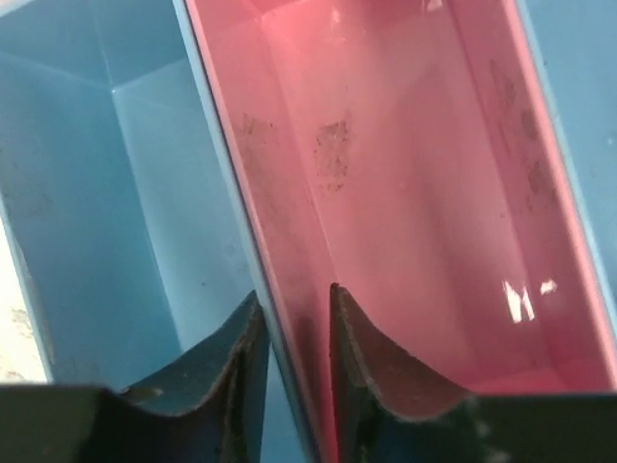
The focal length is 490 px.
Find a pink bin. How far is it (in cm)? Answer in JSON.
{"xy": [385, 116], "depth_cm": 17.9}
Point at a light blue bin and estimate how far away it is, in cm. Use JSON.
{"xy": [112, 173], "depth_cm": 19.3}
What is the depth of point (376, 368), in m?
0.087
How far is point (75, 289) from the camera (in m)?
0.163
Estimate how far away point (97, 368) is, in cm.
16.3
